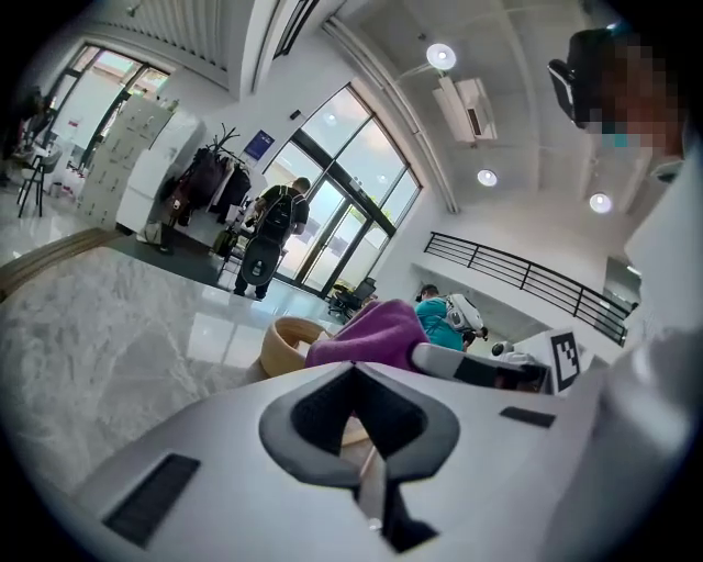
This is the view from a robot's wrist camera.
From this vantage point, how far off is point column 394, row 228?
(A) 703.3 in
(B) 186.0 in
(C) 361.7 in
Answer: B
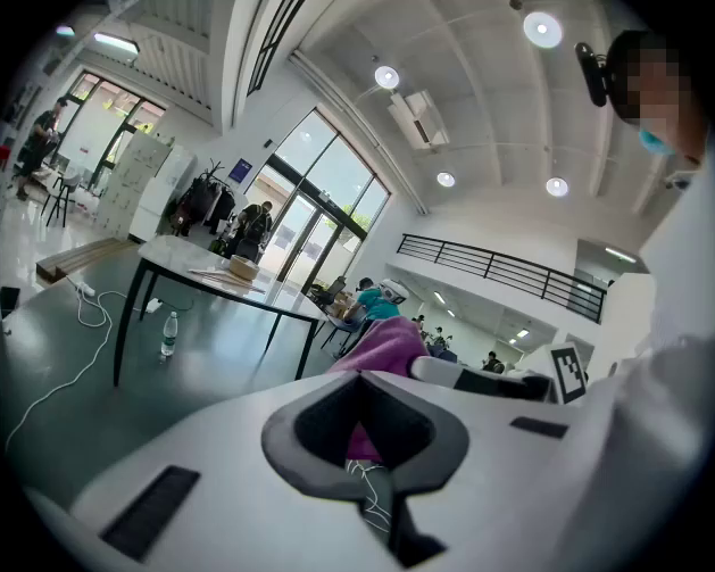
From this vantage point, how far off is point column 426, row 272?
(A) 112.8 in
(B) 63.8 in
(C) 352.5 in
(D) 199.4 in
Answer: D
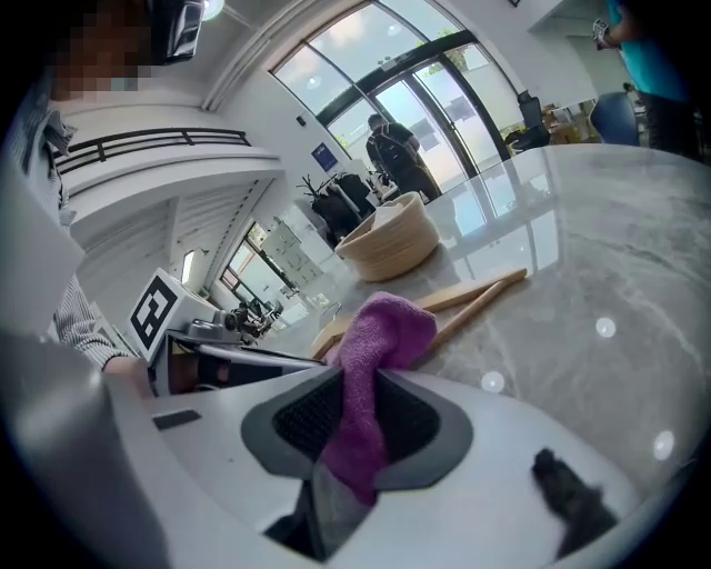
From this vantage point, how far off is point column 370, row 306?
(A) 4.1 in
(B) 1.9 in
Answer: A
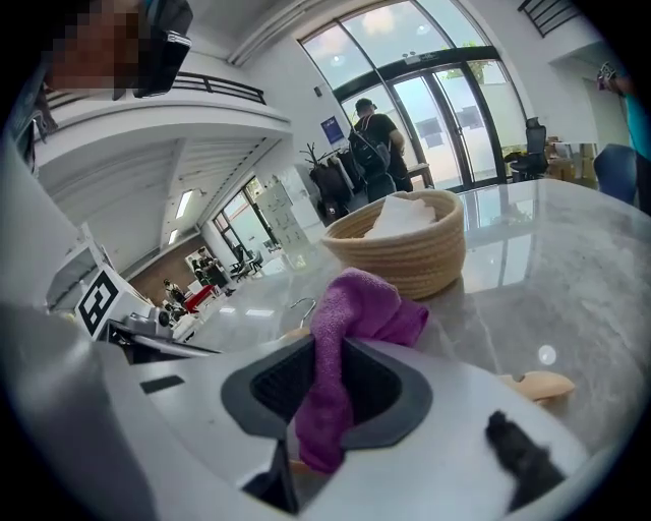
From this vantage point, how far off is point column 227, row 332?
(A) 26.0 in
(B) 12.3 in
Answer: B
